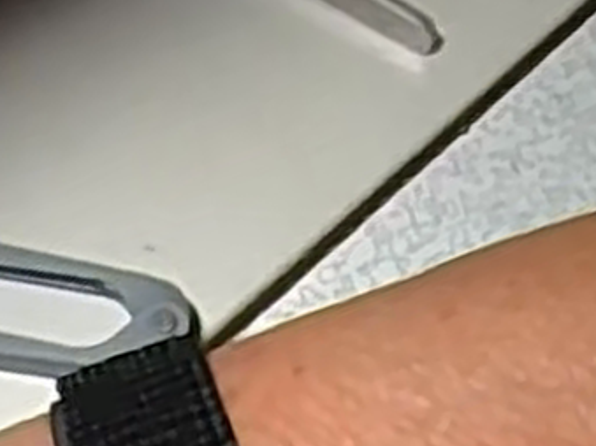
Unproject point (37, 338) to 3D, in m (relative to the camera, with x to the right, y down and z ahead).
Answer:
(-0.041, 0.018, 0.220)

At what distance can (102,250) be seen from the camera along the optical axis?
23.5 centimetres

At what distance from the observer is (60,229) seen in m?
0.24

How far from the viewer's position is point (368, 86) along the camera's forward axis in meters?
0.25

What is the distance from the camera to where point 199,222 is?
238 millimetres

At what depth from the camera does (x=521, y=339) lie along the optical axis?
0.16 m

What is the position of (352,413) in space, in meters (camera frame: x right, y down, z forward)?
(0.006, 0.022, 0.160)

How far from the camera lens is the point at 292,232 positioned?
0.776 feet

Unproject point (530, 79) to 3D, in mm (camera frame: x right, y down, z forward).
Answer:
(40, -25, 249)

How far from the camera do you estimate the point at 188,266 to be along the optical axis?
0.23m

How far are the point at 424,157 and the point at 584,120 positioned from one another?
0.094 feet

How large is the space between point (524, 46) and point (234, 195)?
5.9 centimetres

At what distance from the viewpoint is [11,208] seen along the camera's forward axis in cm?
23.9

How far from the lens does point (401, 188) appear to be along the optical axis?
0.24m
